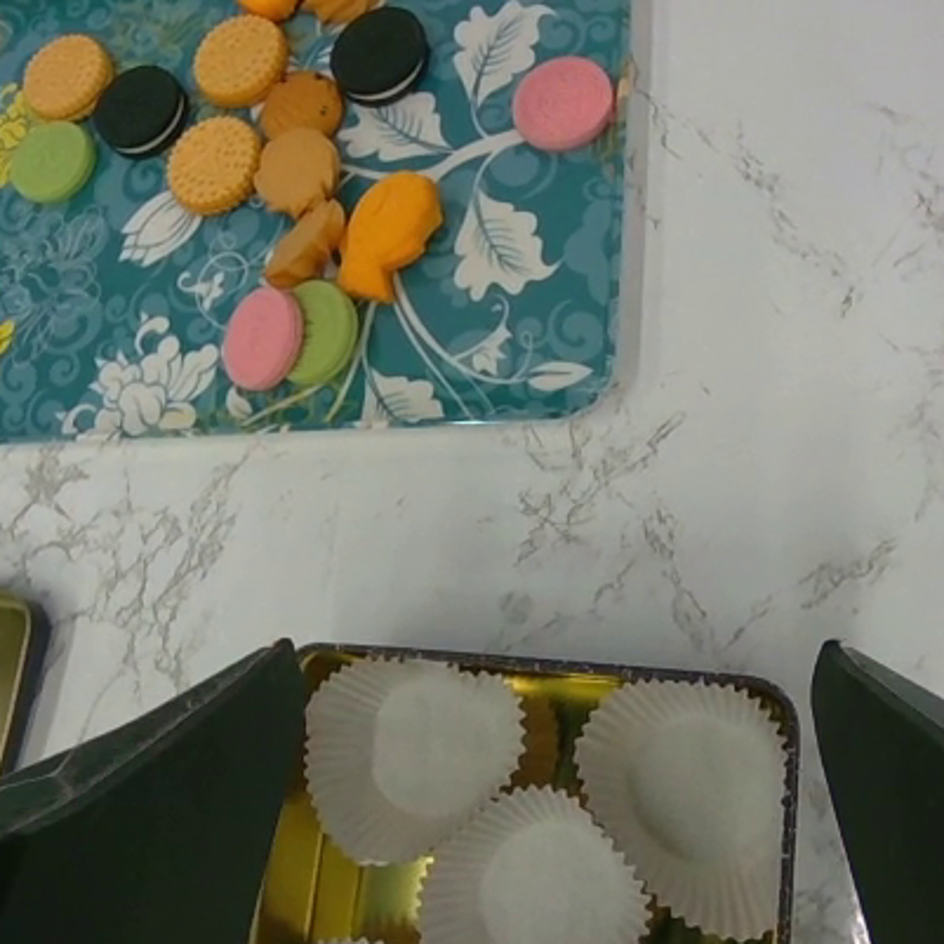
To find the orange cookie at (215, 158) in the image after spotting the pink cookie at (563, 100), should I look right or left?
left

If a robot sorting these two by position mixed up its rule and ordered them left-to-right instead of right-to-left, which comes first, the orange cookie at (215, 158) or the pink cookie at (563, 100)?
the orange cookie

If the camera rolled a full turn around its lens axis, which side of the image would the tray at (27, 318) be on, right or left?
left

